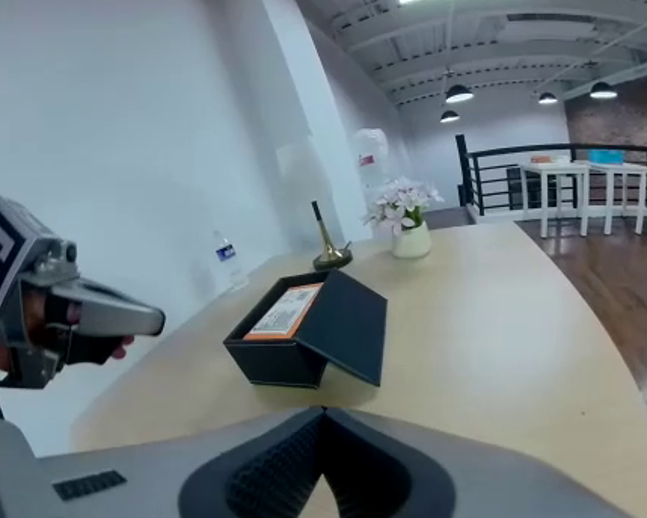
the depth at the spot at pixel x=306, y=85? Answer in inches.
Estimated at 45.5 in.
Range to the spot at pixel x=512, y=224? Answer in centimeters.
The depth is 60.3 cm.
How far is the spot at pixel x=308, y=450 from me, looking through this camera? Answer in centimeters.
It's about 7.7 cm away.
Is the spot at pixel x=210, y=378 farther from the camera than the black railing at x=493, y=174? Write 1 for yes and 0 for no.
0
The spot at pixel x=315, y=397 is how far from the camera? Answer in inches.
The spot at pixel x=315, y=397 sits about 10.4 in away.
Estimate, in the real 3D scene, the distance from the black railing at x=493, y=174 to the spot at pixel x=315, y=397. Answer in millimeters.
The distance is about 4617 mm.
